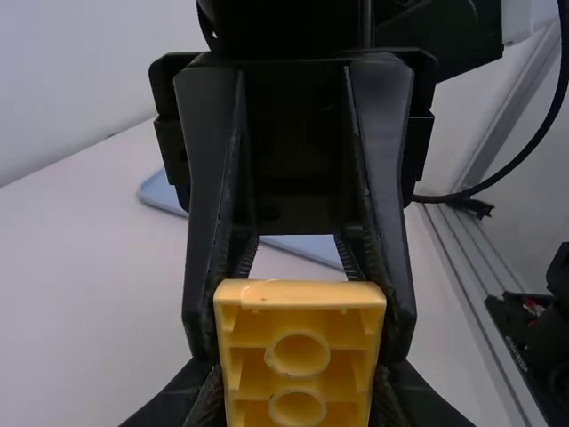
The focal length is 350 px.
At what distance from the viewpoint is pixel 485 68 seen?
2.451 feet

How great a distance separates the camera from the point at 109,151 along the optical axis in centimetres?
62.0

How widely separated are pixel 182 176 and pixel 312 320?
89mm

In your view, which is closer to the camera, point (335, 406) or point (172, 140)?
point (335, 406)

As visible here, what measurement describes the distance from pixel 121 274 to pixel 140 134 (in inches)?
16.81

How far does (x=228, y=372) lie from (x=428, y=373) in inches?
15.79

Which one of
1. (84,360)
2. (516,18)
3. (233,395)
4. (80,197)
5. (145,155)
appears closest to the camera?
(233,395)

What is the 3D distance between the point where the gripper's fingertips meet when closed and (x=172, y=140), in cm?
8.2

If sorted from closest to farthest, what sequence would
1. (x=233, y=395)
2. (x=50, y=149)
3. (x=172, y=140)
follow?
(x=233, y=395), (x=172, y=140), (x=50, y=149)

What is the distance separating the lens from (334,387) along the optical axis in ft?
0.24

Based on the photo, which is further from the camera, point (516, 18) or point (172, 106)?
point (516, 18)

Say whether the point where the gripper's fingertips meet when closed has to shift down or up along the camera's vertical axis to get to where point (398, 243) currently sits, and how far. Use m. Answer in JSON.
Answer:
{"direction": "up", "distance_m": 0.029}

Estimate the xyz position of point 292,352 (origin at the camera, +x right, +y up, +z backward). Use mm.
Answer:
(0, -28, -72)

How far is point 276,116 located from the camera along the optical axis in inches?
4.59

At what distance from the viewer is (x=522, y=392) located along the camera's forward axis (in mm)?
392

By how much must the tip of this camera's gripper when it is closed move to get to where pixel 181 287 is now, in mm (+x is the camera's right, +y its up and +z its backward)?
(-127, -47, -304)

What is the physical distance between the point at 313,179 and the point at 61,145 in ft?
1.94

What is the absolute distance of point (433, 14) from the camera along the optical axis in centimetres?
16.7

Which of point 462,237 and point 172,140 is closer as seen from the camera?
point 172,140

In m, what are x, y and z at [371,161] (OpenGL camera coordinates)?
(0.018, 0.013, -0.081)

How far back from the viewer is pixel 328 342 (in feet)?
0.23

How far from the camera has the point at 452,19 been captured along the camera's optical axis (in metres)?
0.17

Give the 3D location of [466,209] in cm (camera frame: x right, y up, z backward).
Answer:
(41.5, 1.8, -82.4)

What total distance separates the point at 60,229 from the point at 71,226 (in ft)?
0.04

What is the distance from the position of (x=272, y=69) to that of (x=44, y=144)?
0.57 meters

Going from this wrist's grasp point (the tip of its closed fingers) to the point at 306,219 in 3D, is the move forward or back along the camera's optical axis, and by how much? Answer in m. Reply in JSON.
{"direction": "forward", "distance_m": 0.044}

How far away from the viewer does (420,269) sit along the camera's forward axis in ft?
1.96
